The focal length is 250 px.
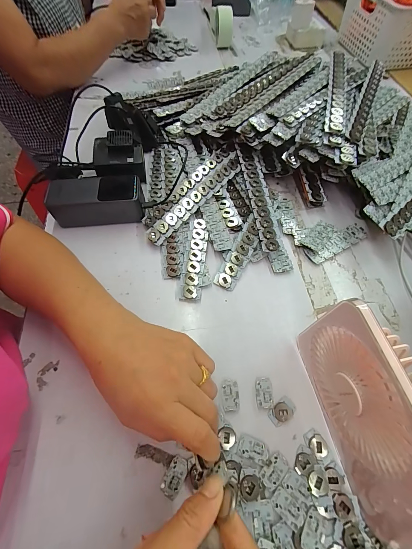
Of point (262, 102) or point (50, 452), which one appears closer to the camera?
point (50, 452)

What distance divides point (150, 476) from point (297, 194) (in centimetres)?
43.6

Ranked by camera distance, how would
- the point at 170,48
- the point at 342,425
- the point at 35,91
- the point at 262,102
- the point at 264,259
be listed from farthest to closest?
the point at 170,48
the point at 35,91
the point at 262,102
the point at 264,259
the point at 342,425

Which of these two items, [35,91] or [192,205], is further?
[35,91]

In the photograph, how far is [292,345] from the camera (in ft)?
1.00

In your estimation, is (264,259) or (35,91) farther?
(35,91)

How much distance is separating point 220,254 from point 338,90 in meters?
0.34

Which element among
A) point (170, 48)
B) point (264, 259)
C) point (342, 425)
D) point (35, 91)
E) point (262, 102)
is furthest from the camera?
point (170, 48)

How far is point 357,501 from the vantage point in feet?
0.77

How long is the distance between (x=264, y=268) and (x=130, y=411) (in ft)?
0.79

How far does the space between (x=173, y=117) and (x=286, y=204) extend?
28.5 cm

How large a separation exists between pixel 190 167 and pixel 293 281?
10.15 inches

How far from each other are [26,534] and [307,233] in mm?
454

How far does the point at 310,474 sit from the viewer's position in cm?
24.1

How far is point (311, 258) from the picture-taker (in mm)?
362

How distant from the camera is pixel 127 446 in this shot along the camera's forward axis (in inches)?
10.18

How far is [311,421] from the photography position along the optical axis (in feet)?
0.88

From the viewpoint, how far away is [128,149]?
1.302 feet

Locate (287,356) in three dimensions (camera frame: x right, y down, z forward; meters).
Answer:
(0.097, 0.098, 0.299)

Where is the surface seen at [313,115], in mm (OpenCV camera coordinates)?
(170, -252, 387)

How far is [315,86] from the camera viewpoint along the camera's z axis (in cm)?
41.8

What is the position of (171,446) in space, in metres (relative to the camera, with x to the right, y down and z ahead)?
(-0.034, 0.173, 0.256)

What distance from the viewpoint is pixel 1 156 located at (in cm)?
165.8
